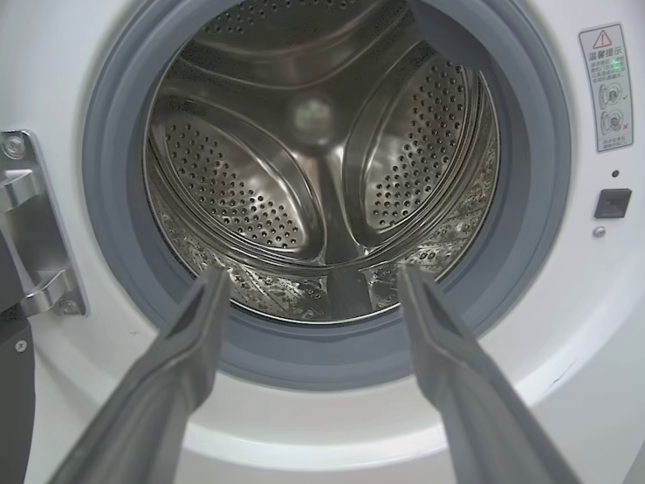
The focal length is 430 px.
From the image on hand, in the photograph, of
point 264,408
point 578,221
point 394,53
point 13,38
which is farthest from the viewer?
point 394,53

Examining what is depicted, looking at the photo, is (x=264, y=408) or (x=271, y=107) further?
(x=271, y=107)

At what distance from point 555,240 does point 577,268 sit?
0.110ft

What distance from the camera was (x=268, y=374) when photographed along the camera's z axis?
37.9 centimetres

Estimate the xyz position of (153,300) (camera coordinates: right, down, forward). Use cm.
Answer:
(-13.5, 4.7, 34.1)

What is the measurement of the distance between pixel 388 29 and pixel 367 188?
236 mm

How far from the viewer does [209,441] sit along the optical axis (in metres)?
0.398

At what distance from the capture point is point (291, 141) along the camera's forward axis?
67.2cm

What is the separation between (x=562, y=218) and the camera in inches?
12.80

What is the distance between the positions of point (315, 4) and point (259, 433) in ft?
1.784

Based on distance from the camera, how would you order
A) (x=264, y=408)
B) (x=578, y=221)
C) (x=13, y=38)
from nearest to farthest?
(x=13, y=38)
(x=578, y=221)
(x=264, y=408)

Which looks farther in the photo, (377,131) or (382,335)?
(377,131)

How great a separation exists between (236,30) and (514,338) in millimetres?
523

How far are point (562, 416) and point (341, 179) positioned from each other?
1.487 ft

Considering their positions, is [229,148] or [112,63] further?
[229,148]

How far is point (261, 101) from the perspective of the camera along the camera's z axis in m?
0.644

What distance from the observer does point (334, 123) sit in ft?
2.187

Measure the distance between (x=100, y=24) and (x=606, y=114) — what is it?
12.93 inches

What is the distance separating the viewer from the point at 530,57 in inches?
10.67

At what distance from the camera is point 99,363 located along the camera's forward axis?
0.367 m

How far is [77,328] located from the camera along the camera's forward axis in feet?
1.153

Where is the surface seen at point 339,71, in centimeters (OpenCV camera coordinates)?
(2.4, -24.8, 63.3)

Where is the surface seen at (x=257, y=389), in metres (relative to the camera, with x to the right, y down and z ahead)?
(-0.059, 0.134, 0.388)
